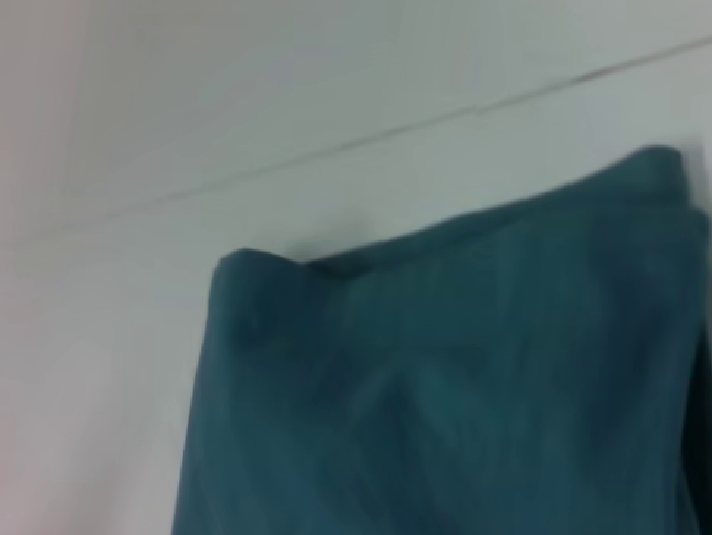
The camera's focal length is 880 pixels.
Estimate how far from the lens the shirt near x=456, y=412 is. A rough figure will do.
~34 cm
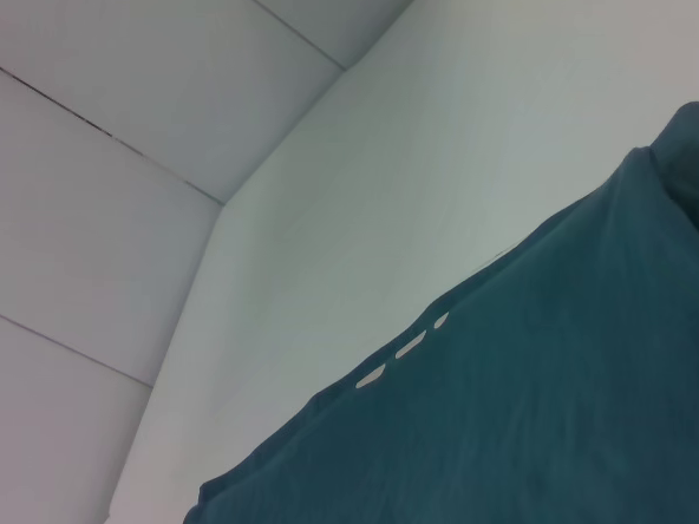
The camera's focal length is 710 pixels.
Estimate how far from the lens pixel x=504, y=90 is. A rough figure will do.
~58 cm
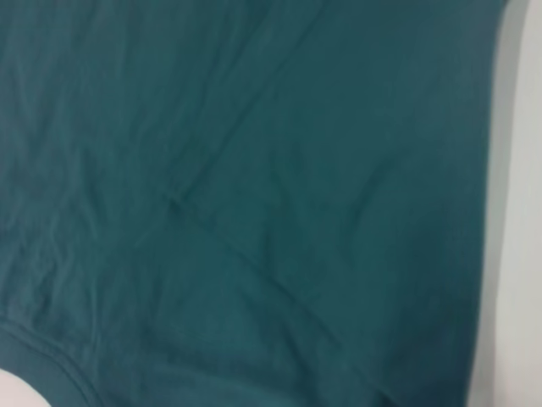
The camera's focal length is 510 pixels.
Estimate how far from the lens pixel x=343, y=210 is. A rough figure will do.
~23 cm
